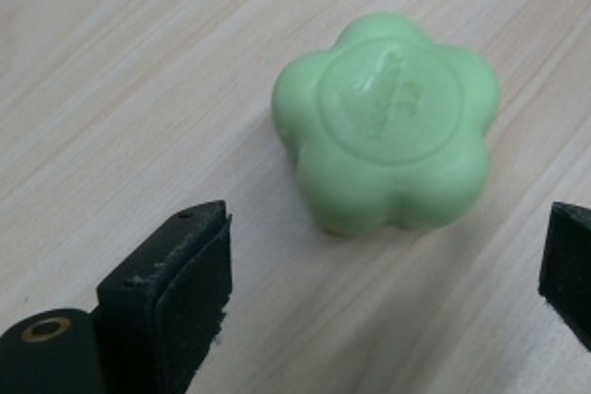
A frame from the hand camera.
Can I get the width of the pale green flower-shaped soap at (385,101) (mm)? 61 mm
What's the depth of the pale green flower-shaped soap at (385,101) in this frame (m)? 0.113 m
